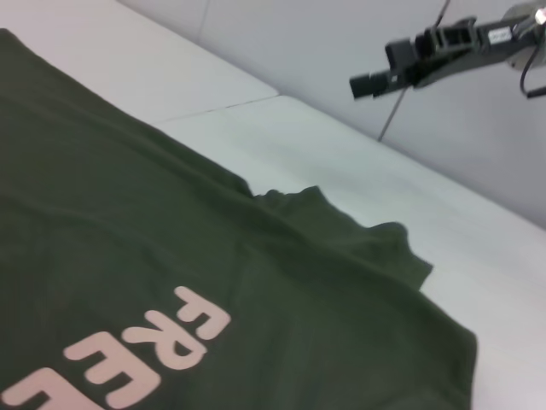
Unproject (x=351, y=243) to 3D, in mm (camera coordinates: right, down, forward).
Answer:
(81, 33, 497)

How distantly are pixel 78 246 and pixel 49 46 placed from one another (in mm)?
410

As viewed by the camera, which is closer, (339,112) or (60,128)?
(60,128)

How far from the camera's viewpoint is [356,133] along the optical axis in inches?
32.09

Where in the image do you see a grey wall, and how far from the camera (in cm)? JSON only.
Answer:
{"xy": [282, 43], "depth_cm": 84.7}

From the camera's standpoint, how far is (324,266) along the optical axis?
1.470 ft

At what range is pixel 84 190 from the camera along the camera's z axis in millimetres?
434

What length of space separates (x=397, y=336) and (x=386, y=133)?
46.8 cm

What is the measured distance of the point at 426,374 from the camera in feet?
1.262

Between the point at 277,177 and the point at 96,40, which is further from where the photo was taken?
the point at 96,40

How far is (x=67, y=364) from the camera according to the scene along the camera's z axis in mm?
293

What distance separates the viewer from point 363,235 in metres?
0.521

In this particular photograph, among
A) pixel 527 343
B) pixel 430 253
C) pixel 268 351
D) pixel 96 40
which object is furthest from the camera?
pixel 96 40

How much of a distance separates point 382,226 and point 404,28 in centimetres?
35.4

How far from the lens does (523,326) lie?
49.3 centimetres

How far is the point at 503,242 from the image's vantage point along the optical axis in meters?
0.648

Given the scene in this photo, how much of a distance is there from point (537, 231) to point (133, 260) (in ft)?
1.894

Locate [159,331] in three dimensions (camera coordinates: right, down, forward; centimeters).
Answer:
(-6.9, 7.9, 33.5)

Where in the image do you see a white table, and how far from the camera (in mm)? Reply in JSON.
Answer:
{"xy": [357, 161], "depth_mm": 715}
